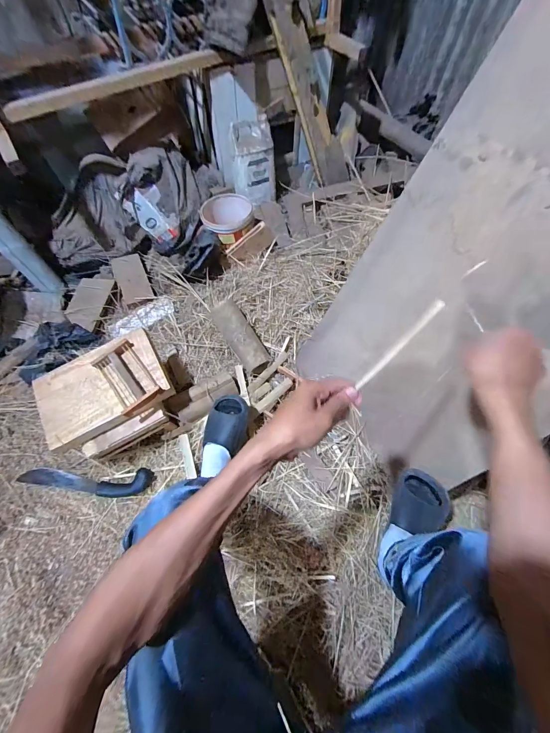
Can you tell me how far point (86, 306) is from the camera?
1019mm

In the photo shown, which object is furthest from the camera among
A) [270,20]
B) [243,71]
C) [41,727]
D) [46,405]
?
[243,71]

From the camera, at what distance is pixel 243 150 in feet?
3.63

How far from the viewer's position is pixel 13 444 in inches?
32.26

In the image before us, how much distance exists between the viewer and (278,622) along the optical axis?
25.89 inches

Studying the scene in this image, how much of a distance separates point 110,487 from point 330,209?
1.15 meters

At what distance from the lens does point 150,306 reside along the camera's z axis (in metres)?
1.01

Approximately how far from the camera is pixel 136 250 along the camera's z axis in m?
1.12

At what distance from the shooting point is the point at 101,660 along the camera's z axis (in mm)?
248

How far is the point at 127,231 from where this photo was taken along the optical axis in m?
1.10

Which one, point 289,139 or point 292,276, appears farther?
point 289,139

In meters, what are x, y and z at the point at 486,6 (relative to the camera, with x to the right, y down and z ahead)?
(0.709, -1.204, 1.029)

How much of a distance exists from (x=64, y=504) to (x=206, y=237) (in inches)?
33.80

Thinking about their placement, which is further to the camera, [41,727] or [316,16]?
[316,16]

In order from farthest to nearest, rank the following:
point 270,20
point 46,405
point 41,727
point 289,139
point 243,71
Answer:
point 289,139, point 243,71, point 270,20, point 46,405, point 41,727

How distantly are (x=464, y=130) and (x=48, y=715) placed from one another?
856 mm

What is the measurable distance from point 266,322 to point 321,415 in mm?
671

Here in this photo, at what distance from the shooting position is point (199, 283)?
100.9 centimetres

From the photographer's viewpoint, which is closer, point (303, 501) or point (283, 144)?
point (303, 501)

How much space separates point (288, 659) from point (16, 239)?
129.6 centimetres

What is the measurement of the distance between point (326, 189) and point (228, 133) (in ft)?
1.29

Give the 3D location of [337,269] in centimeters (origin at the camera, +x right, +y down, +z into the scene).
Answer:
(20.4, -32.1, 101.3)

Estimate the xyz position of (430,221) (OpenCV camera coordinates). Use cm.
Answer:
(29.3, -27.3, 58.1)
